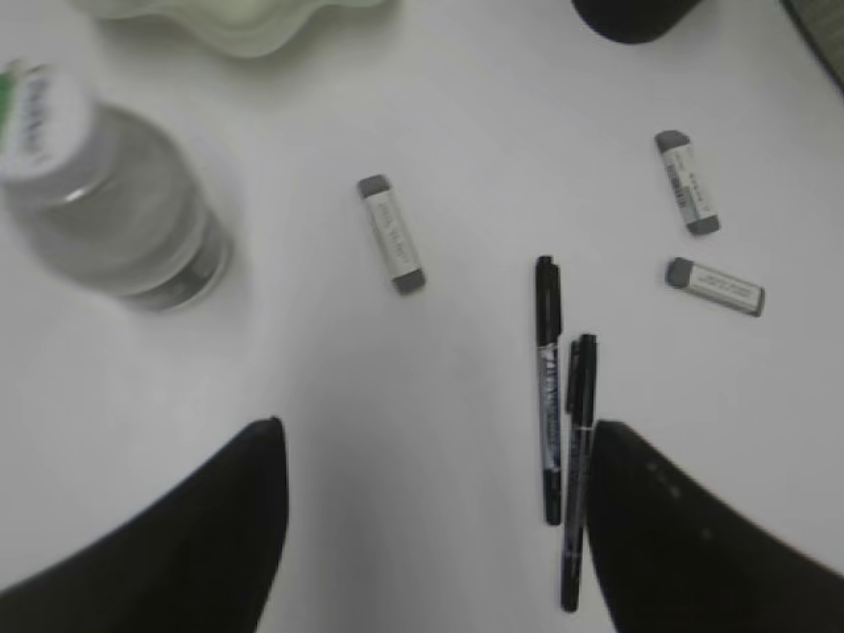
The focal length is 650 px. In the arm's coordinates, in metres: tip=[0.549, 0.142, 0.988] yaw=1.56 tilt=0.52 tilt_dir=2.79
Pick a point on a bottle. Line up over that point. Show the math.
Bottle: pixel (103, 198)
Where the gripper would land: (348, 411)
Offset right in the picture ≈ -0.085 m
Offset up in the picture ≈ 0.072 m
Picture right, in the arm's axes = (cos(yaw), sin(yaw)) = (cos(1.56), sin(1.56)) = (0.011, 1.000)
Picture up, in the arm's axes = (-sin(yaw), cos(yaw)) = (-1.000, 0.011)
Move = offset right * picture right + offset up * picture up = -0.085 * (0.011, 1.000) + 0.072 * (-1.000, 0.011) = (-0.073, -0.084) m
Target = tip + move = (0.549, 0.142) + (-0.073, -0.084) = (0.476, 0.058) m
Length of the move = sqrt((-0.073)^2 + (-0.084)^2) = 0.111 m
Already lined up (within 0.02 m)? 0.111 >= 0.02, so no
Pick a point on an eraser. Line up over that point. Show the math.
Eraser: pixel (400, 253)
Where the gripper would land: (348, 411)
Offset right in the picture ≈ 0.025 m
Offset up in the picture ≈ 0.081 m
Picture right, in the arm's axes = (cos(yaw), sin(yaw)) = (cos(1.56), sin(1.56)) = (0.011, 1.000)
Picture up, in the arm's axes = (-sin(yaw), cos(yaw)) = (-1.000, 0.011)
Move = offset right * picture right + offset up * picture up = 0.025 * (0.011, 1.000) + 0.081 * (-1.000, 0.011) = (-0.081, 0.026) m
Target = tip + move = (0.549, 0.142) + (-0.081, 0.026) = (0.468, 0.168) m
Length of the move = sqrt((-0.081)^2 + 0.026^2) = 0.085 m
Already lined up (within 0.02 m)? 0.085 >= 0.02, so no
